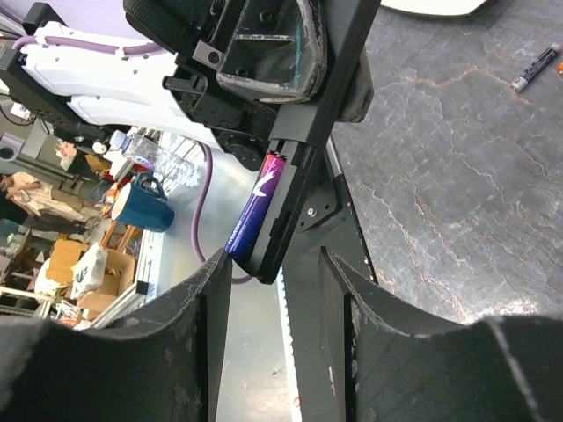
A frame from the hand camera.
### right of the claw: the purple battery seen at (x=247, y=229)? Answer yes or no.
No.

